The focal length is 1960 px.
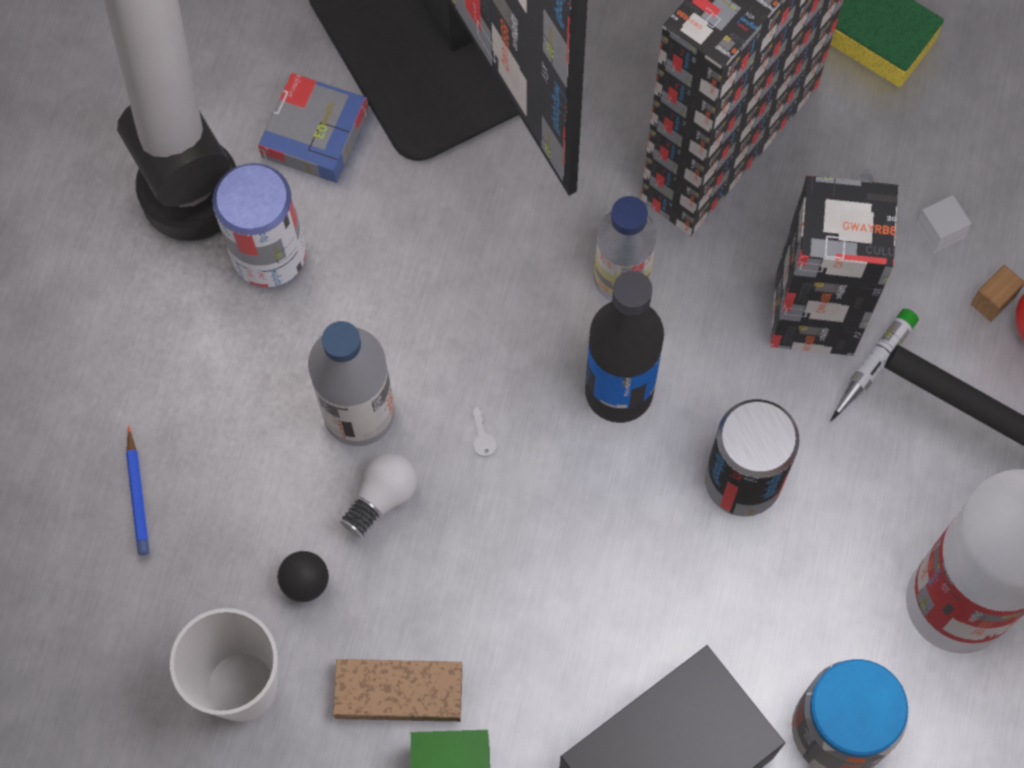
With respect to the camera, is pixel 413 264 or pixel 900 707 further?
pixel 413 264

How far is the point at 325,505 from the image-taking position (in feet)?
5.478

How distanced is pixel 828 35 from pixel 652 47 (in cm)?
18.8

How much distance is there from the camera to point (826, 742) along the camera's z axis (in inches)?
59.24

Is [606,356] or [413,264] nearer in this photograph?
[606,356]

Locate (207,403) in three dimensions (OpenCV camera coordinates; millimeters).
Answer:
(-265, 17, 1701)

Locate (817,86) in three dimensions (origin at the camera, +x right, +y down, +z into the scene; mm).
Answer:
(280, -273, 1795)

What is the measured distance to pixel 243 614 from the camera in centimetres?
153.4

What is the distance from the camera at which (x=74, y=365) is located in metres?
1.714

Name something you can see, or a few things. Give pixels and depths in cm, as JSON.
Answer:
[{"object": "ball", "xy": [303, 576], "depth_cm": 160.6}, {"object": "box", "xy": [727, 95], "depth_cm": 152.6}]

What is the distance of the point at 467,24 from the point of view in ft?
5.404

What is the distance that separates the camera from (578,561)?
1.651 metres

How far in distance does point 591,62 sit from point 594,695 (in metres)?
0.588

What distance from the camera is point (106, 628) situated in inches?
64.37

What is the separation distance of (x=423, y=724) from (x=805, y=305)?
467mm

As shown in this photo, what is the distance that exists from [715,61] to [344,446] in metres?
0.475

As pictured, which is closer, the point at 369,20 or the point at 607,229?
the point at 607,229

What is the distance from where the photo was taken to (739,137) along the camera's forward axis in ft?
5.439
